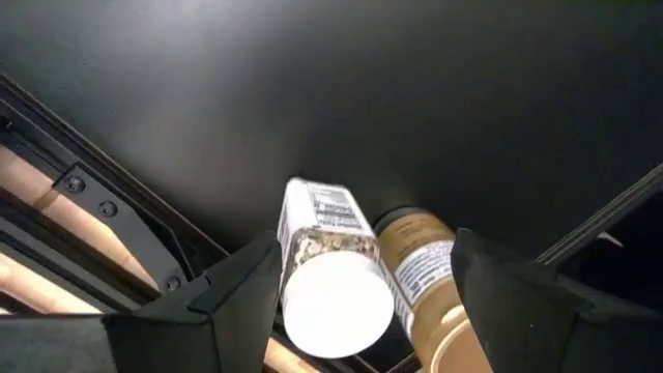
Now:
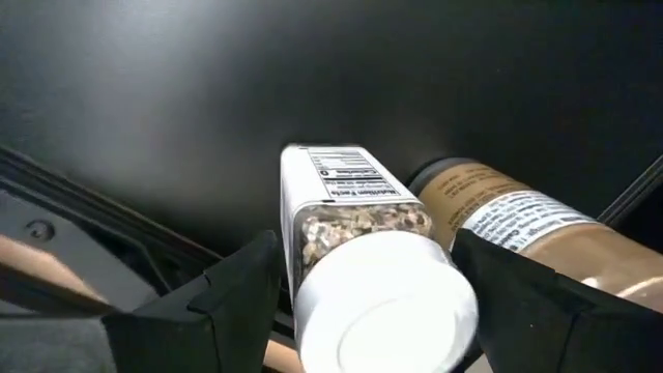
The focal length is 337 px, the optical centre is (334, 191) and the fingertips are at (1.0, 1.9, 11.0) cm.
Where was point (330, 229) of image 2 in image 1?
[314, 244]
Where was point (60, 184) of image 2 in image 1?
[123, 176]
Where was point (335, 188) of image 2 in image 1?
[322, 218]
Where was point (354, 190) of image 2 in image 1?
[334, 221]
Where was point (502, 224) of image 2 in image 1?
[430, 262]
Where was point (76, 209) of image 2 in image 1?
[132, 197]
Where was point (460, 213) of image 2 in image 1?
[406, 250]
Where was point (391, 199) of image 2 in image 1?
[356, 232]
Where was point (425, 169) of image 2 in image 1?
[392, 212]
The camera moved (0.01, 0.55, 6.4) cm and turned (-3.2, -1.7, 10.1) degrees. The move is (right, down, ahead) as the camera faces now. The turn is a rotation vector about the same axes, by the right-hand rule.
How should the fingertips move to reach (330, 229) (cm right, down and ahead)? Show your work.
Match in image 1: (314, 244)
Lens distortion: small
Without the rotation = (314, 244) rotated by (3.2, 1.7, -10.1) degrees = (332, 227)
Disparity in x = 332 − 330 = 2 px, too small to triangulate
Depth by eye ≈ 9.1 cm
Right of the camera = (x − centre x) × depth / focal length = (330 − 334) × 9.1 / 337 = -0.1 cm
Down from the camera = (y − centre y) × depth / focal length = (229 − 191) × 9.1 / 337 = 1.0 cm
From the fingertips = (right, down, depth) − fingertips = (-0.1, 1.0, 9.1) − (1.0, 1.9, 11.0) = (-1.1, -0.9, -1.9) cm
Between the fingers? maybe
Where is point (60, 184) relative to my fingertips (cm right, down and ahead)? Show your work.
Match in image 1: (123, 176)
Lens distortion: small
Without the rotation = (123, 176) rotated by (3.2, 1.7, -10.1) degrees = (135, 193)
Disparity in x = 135 − 60 = 75 px
Pixels from centre = 135 − 334 = -199 px
Depth = (focal length × move right − pixels from centre × move ahead) / disparity = (337 × 0.01 − (-199) × 6.4) / 75 = (3.37 − (-1273.6)) / 75 = 1276.97 / 75 = 17.0 cm
Right of the camera ≈ -14.0 cm
Down from the camera ≈ -0.3 cm
From the fingertips = (right, down, depth) − fingertips = (-14.0, -0.3, 17.0) − (1.0, 1.9, 11.0) = (-15.0, -2.2, 6.0) cm
Between the fingers? no
